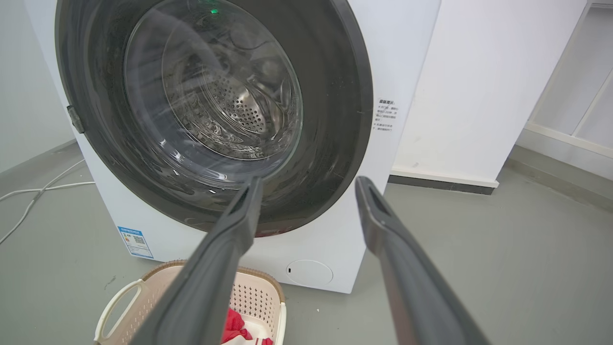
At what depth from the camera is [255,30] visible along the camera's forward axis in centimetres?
32.6

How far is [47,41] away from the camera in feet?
1.180

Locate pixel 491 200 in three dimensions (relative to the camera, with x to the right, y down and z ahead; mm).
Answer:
(819, 135, 1015)

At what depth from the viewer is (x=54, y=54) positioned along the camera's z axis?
37.1cm

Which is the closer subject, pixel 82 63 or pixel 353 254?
pixel 82 63

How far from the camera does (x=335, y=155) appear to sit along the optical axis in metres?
0.353

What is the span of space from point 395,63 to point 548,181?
1393mm

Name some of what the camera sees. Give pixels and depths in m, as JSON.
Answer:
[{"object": "white panel", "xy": [479, 86], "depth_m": 0.849}, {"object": "basket", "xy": [144, 299], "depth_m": 0.477}]

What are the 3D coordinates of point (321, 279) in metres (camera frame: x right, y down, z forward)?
(0.042, 0.275, 0.589)

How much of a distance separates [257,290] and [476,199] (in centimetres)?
100.3

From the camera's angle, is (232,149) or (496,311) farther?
(496,311)

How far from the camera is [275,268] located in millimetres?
591

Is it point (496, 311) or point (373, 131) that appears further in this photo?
point (496, 311)

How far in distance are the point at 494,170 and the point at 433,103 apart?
43.7cm

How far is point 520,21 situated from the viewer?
726mm

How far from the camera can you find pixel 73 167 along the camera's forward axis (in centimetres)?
107.1

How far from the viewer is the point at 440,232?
33.11 inches

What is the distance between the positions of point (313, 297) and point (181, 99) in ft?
1.835
